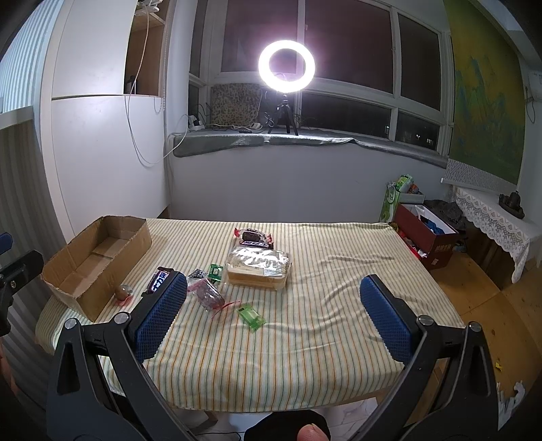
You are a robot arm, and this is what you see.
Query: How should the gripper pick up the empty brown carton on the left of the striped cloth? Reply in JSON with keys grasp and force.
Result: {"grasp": "pinch one side wall from above", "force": "light, so the cardboard doesn't crush"}
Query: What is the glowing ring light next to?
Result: The window behind it
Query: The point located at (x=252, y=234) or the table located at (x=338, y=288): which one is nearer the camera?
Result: the table
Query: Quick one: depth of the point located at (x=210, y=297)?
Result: 28.2 centimetres
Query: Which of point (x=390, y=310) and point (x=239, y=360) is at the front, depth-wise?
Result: point (x=390, y=310)
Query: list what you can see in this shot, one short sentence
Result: There's a striped cloth on a table with an open carton, a smaller tray-like box and several small packs, plus a ring light, windows and black gripper parts.
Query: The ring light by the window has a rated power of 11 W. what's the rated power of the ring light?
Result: 11 W
